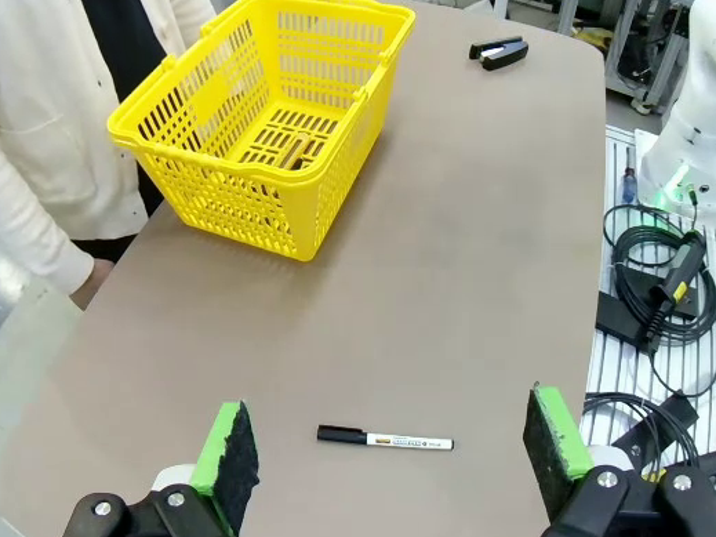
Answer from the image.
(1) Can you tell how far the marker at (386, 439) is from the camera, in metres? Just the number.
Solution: 0.482
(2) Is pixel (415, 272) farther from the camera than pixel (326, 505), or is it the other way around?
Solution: pixel (415, 272)
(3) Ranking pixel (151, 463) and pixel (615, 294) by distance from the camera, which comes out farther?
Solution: pixel (615, 294)
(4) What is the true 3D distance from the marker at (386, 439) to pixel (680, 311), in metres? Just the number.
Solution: 0.563
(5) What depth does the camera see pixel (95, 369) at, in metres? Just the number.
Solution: 0.526
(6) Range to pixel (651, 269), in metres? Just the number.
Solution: 0.768
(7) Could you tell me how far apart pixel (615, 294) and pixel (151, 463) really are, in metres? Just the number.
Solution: 0.713
